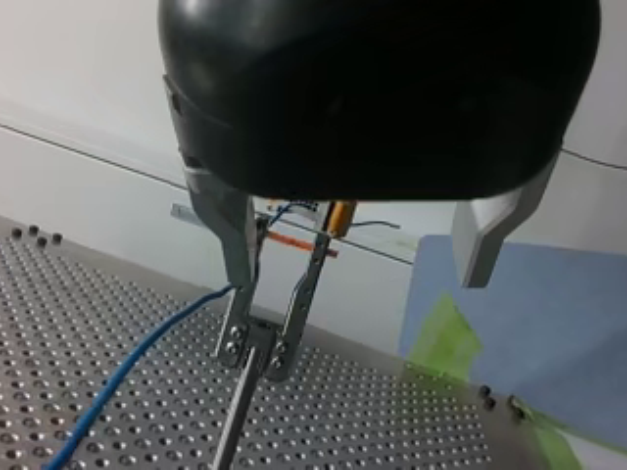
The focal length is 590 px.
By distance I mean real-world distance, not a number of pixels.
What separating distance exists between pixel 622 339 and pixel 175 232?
77.9 centimetres

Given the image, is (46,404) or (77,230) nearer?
(46,404)

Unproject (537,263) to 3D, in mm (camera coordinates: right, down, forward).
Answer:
(385, 49, 1026)

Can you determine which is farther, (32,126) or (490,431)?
(32,126)

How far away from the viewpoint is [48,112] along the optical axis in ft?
4.60

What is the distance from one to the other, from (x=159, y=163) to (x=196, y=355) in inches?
30.14

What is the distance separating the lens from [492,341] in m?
0.87

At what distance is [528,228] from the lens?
121.5 cm

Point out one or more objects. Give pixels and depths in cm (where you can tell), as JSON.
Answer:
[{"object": "blue cable", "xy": [128, 367]}, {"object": "clip post", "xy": [265, 337], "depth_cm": 24.2}]

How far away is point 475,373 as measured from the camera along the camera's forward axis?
82.1 cm

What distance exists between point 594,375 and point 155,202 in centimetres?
79.9

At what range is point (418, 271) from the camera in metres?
1.01

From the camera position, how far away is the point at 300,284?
0.778 ft

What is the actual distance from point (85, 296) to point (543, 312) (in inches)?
26.98

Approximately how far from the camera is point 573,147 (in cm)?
118.5

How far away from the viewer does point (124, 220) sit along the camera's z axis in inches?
45.27

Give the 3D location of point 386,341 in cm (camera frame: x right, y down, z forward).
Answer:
(13.5, 19.6, 108.7)

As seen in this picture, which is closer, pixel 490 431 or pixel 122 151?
pixel 490 431
